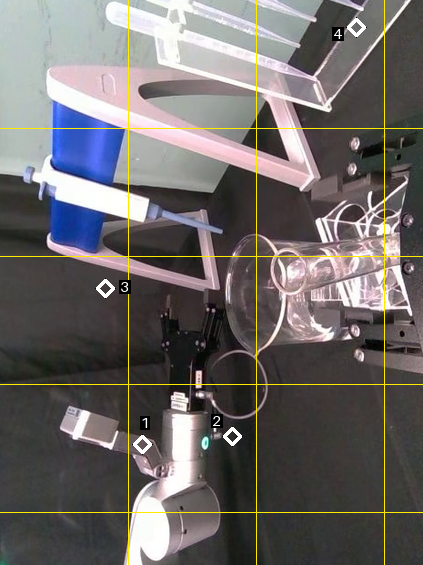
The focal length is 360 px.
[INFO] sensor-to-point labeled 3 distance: 35.7 in
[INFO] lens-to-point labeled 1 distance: 15.0 in
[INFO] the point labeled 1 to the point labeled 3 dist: 22.9 in
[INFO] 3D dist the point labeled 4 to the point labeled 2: 21.5 in
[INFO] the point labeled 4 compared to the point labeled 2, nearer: the point labeled 4
